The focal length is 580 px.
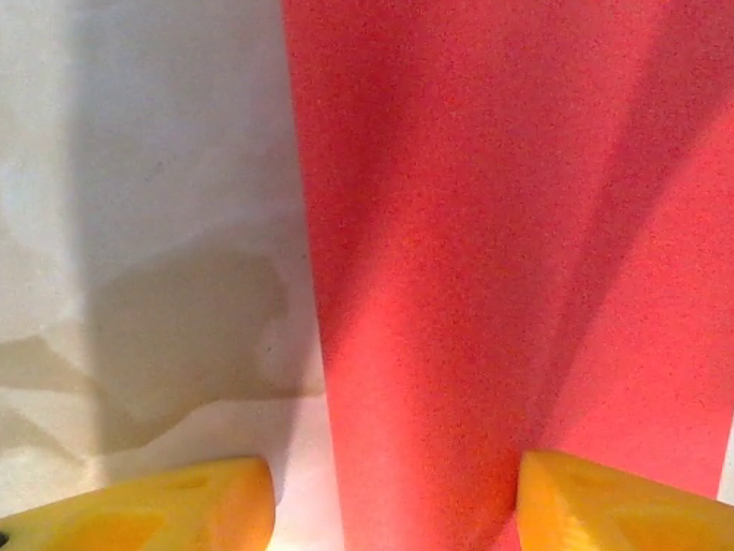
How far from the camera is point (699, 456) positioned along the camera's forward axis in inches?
4.88

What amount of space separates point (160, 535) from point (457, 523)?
5.8 cm

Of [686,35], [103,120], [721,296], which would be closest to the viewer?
[103,120]

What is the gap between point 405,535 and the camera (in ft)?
0.339

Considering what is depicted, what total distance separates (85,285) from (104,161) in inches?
0.63

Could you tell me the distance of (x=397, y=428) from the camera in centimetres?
9.5

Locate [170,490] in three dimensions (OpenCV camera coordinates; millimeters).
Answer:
(-26, 28, 76)

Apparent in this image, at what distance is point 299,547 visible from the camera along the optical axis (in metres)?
0.099

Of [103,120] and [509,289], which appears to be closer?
[103,120]

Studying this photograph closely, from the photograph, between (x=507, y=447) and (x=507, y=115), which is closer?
(x=507, y=115)

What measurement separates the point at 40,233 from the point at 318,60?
40 millimetres

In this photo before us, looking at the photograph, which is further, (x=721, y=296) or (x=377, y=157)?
(x=721, y=296)

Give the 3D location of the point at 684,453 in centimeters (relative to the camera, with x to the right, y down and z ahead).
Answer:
(6.9, 3.8, 12.2)

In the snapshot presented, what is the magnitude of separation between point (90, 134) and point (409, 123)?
0.132 feet

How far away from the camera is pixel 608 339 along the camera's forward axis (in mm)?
103

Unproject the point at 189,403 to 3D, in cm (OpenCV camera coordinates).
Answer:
(-2.5, 1.8, 8.3)

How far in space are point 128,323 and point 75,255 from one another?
1.1 centimetres

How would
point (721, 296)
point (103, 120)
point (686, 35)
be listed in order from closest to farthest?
point (103, 120) < point (686, 35) < point (721, 296)

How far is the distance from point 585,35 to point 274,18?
0.045m

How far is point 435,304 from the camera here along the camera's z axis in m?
0.089

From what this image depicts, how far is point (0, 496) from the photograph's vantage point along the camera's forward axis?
7.9 cm

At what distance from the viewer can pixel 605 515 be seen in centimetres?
6.9

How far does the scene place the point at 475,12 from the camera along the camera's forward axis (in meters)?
0.077
